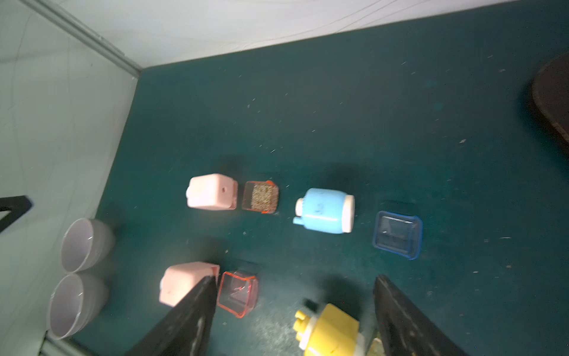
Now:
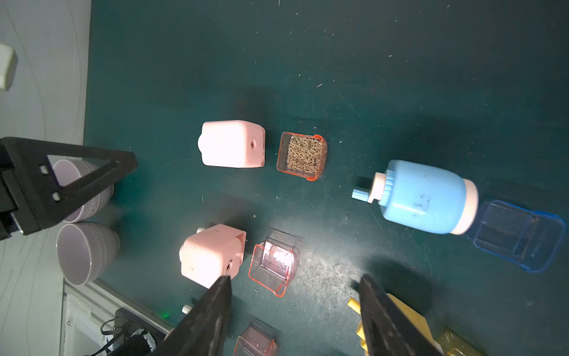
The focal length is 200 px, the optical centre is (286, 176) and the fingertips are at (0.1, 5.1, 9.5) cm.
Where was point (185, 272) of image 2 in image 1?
[163, 297]
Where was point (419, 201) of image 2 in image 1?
[317, 208]
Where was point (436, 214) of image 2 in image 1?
[328, 215]
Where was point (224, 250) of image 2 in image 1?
[197, 273]
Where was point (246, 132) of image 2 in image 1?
[219, 180]
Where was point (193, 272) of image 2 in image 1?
[169, 295]
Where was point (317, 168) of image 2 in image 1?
[271, 206]
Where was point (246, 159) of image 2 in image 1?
[217, 199]
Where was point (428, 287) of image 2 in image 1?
[358, 292]
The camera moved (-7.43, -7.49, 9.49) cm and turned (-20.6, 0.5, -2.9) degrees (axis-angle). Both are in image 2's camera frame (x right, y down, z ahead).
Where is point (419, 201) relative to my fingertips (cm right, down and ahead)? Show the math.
In image 1: (317, 208)
Lens distortion: small
Without the rotation = (317, 208) rotated by (20.6, -0.5, 2.9) degrees = (316, 137)
Disparity in x = 316 − 419 = -103 px
Pixels from centre = 316 − 286 = 30 px
Depth = (focal length × move right − pixels from centre × move ahead) / disparity = (200 × (-7.43) − 30 × 9.49) / (-103) = (-1486 − 284.7) / (-103) = -1770.7 / (-103) = 17.2 cm
Right of the camera = (x − centre x) × depth / focal length = (419 − 286) × 17.2 / 200 = 11.4 cm
Down from the camera = (y − centre y) × depth / focal length = (201 − 176) × 17.2 / 200 = 2.1 cm
Offset = (right, down, depth) − fingertips = (11.4, 2.1, 17.2) − (0.1, 5.1, 9.5) = (11.3, -3.0, 7.7) cm
Would closing now pinch that exact spot? no
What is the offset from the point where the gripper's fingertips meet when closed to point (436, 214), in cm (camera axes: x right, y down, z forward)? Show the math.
In image 1: (328, 215)
Lens distortion: small
Without the rotation = (328, 215) rotated by (20.6, -0.5, 2.9) degrees = (326, 144)
Disparity in x = 326 − 436 = -110 px
Pixels from centre = 326 − 286 = 40 px
Depth = (focal length × move right − pixels from centre × move ahead) / disparity = (200 × (-7.43) − 40 × 9.49) / (-110) = (-1486 − 379.6) / (-110) = -1865.6 / (-110) = 17.0 cm
Right of the camera ≈ 12.9 cm
Down from the camera ≈ 3.0 cm
Offset = (right, down, depth) − fingertips = (12.9, 3.0, 17.0) − (0.1, 5.1, 9.5) = (12.8, -2.1, 7.5) cm
Would closing now pinch that exact spot? no
